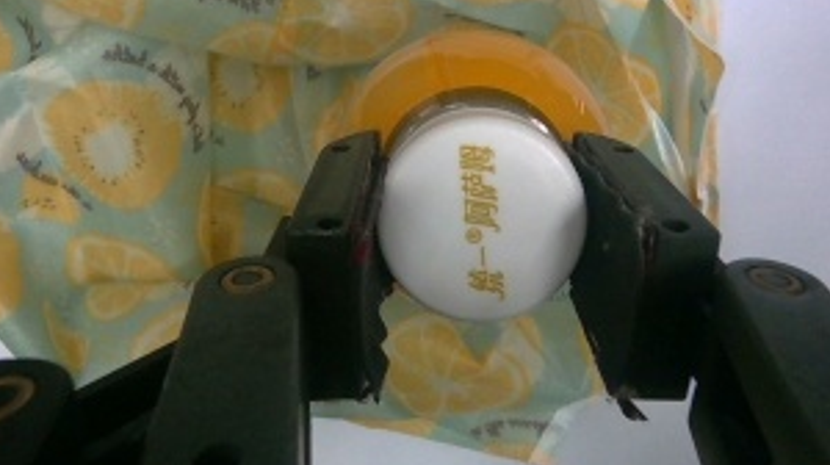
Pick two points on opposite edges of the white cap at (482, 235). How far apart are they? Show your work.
Actual size: about 3.3 cm
Endpoints: (482, 109), (482, 319)
Apparent size = 319 - 109 = 210 px
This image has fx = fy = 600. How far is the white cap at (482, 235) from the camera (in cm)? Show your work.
Depth = focal length * actual size / apparent size = 600 * 3.3 / 210 = 9.4 cm
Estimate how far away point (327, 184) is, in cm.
9.0
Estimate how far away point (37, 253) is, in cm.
20.5
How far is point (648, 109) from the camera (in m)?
0.209
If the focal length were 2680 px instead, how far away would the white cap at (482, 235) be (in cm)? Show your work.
Depth = focal length * actual size / apparent size = 2680 * 3.3 / 210 = 42.1 cm
